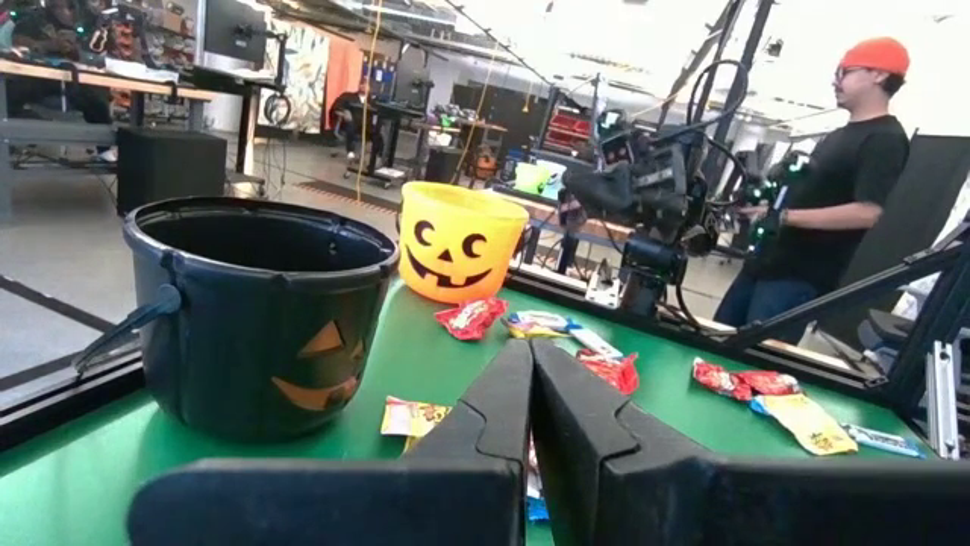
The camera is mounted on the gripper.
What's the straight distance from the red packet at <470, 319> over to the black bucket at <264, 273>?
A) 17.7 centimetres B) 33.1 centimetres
B
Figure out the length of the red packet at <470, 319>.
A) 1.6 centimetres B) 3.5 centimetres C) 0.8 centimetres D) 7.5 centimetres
D
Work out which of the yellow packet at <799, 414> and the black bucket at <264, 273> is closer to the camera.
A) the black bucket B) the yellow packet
A
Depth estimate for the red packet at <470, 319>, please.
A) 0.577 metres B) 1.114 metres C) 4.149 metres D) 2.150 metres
A
